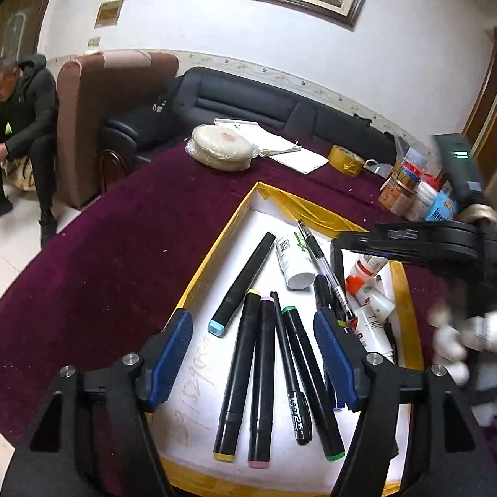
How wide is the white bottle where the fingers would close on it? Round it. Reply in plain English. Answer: Maybe 0.03 meters.
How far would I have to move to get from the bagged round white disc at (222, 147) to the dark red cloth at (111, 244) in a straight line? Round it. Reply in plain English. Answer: About 0.23 meters.
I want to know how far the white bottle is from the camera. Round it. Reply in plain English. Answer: Somewhere near 0.23 meters.
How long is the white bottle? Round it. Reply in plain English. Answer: 0.06 meters end to end.
